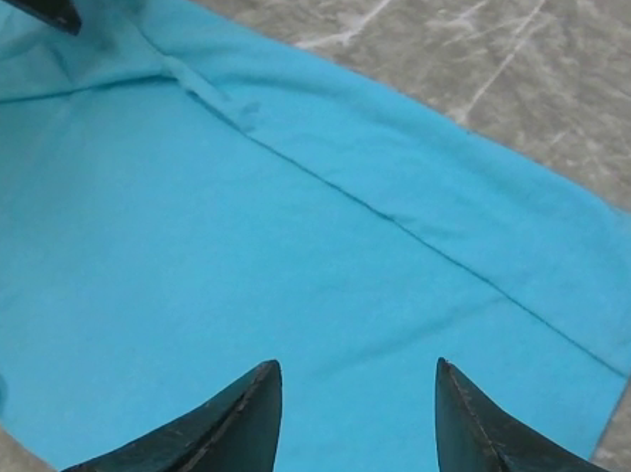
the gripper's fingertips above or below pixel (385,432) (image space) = above
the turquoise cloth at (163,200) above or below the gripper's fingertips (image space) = above
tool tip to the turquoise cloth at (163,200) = 31.8 centimetres
